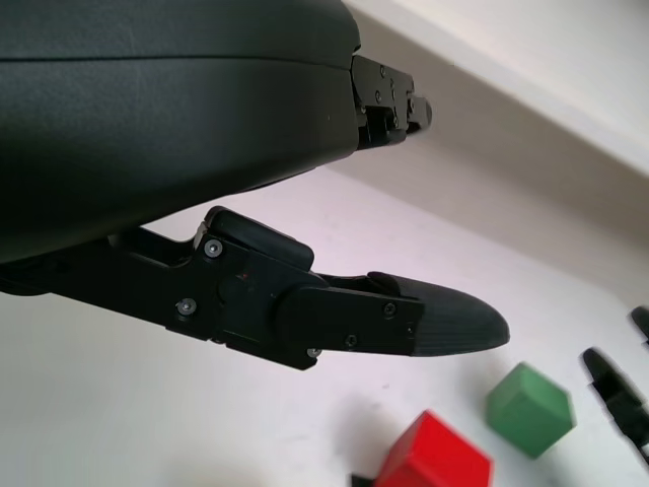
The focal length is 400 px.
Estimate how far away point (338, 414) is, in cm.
27.3
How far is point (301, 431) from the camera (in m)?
0.250
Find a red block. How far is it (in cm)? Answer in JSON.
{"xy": [431, 456], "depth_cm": 21.7}
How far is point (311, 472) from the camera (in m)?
0.231
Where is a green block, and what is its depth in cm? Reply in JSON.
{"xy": [528, 408], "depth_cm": 32.2}
